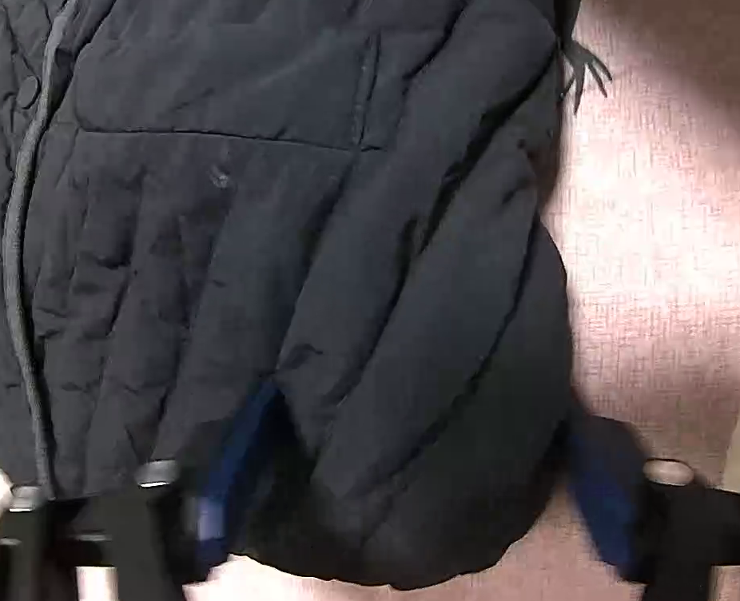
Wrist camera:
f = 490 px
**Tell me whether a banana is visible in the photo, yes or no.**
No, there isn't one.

**Measure the spot at pixel (129,190) to the black quilted jacket seen at (221,113), straight line.**
Roughly 1.4 inches.

**Find the distance between the spot at pixel (388,161) and the camera.**
3.8 inches, roughly.

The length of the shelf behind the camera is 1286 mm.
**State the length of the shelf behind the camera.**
The shelf behind the camera is 1286 mm long.

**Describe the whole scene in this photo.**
A dark, padded jacket with quilted seams lies on a pinkish, textured surface. Dark gripper parts with blue inner faces reach in from the bottom edge, around the jacket's lower part. Light falls brightly on the surface at the right, with shadows around it.

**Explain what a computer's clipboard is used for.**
It temporarily holds copied or cut data so that it can be pasted elsewhere.

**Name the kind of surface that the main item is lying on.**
A pinkish, textured surface

